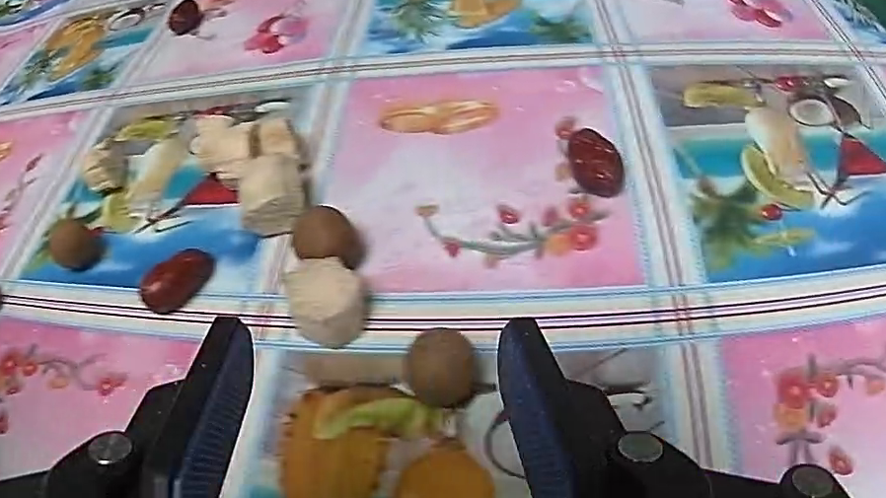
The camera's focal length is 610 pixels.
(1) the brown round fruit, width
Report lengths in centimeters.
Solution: 2.3 centimetres
